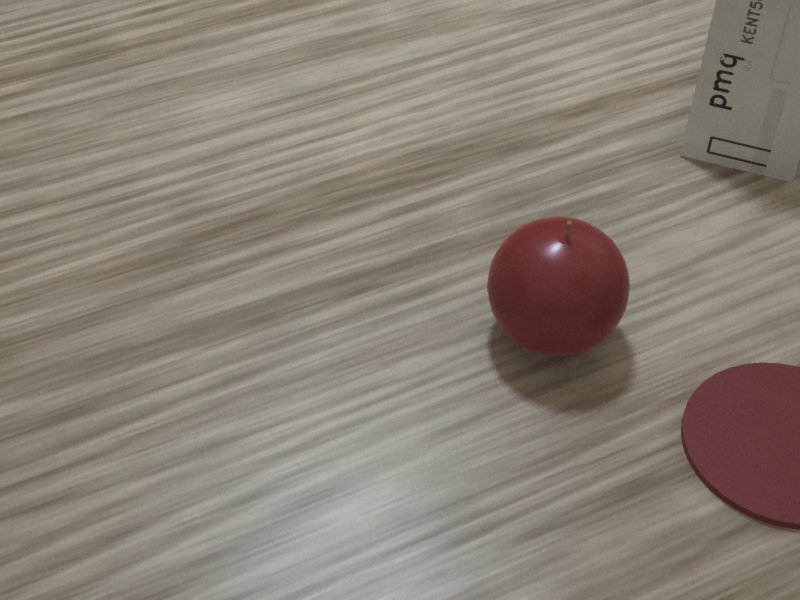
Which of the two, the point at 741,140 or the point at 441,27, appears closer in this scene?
the point at 741,140

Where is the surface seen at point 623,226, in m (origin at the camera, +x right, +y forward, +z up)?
(0.126, 0.842, 0.041)

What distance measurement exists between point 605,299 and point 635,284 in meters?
0.085

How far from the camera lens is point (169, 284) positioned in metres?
0.791

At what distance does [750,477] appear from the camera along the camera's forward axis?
0.713 m

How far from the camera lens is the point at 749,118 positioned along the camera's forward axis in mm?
856

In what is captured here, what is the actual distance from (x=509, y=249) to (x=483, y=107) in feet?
0.642

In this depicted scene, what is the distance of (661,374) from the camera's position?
0.763 meters

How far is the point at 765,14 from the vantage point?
31.86 inches

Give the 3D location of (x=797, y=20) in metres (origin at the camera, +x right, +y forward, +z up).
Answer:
(0.214, 0.805, 0.150)

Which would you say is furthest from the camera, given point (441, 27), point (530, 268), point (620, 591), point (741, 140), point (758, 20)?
point (441, 27)

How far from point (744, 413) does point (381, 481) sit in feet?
0.609

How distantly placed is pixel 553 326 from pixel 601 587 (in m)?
0.131

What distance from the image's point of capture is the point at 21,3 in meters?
0.967

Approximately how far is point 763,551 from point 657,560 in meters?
0.050

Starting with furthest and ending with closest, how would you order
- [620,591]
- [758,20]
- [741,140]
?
1. [741,140]
2. [758,20]
3. [620,591]

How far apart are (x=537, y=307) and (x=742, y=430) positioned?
118 millimetres

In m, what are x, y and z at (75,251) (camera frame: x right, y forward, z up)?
(-0.175, 0.805, 0.026)

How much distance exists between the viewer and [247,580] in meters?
0.661

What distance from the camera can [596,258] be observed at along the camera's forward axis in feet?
2.394

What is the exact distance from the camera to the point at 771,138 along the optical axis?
2.824ft

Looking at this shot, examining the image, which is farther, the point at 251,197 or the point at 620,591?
the point at 251,197
